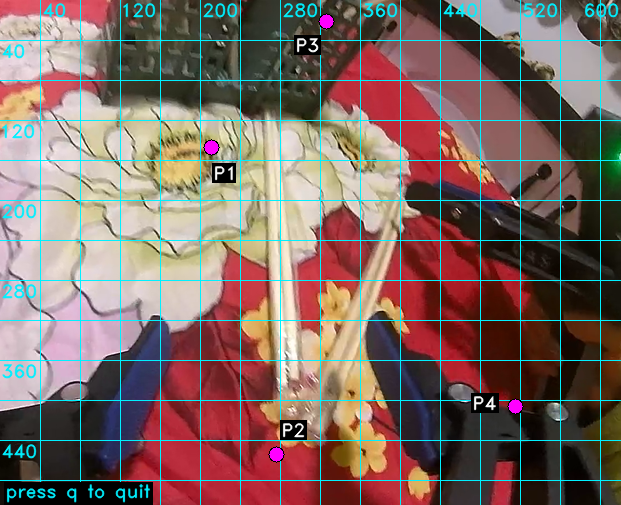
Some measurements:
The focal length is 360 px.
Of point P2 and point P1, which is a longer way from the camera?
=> point P1
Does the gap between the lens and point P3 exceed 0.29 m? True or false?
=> False.
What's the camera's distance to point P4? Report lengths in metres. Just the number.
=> 0.207
